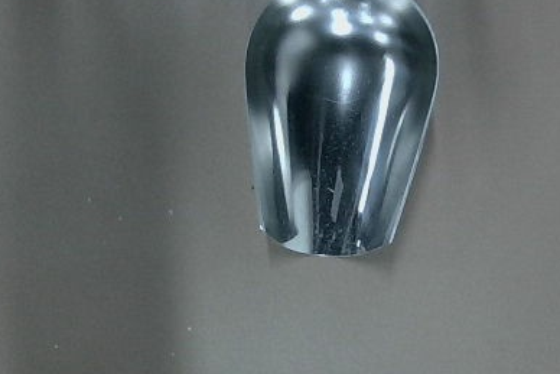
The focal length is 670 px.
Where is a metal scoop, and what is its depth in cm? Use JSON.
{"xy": [341, 51], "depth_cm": 32.9}
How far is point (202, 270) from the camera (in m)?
0.360
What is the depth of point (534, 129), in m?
0.376
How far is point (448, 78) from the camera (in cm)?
37.4
